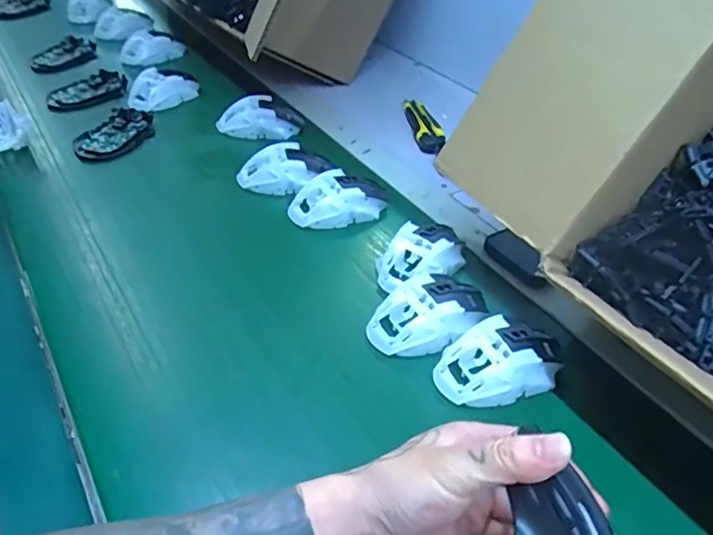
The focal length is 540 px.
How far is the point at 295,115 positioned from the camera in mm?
746

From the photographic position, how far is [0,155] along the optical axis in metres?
0.645

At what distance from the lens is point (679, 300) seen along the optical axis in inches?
14.95

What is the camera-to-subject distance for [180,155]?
0.701 m

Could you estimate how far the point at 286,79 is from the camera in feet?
2.658

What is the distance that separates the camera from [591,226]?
0.402 metres

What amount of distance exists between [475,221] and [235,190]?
28.9cm

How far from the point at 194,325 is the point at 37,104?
36.8 cm

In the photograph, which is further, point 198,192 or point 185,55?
point 185,55

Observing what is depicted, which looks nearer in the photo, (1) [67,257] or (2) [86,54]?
(1) [67,257]

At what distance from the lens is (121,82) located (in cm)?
78.5

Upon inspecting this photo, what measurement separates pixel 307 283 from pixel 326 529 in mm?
473

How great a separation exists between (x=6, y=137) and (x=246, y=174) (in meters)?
0.282

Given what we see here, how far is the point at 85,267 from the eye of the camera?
514 millimetres

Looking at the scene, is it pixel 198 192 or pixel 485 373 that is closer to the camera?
pixel 485 373

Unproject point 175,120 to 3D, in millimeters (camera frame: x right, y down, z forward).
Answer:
(-252, -204, 757)

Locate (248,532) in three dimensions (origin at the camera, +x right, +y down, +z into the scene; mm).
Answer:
(-55, 136, 279)

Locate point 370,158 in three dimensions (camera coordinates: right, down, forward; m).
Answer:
(0.018, -0.143, 0.716)

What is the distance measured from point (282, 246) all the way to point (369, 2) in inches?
16.75

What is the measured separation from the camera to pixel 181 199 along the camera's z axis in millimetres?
673

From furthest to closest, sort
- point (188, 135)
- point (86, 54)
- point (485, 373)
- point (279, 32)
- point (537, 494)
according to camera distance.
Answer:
point (86, 54), point (188, 135), point (279, 32), point (485, 373), point (537, 494)

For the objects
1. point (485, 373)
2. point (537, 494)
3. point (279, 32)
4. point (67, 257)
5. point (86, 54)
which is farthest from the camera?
point (86, 54)

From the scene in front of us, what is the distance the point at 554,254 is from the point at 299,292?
0.415 meters
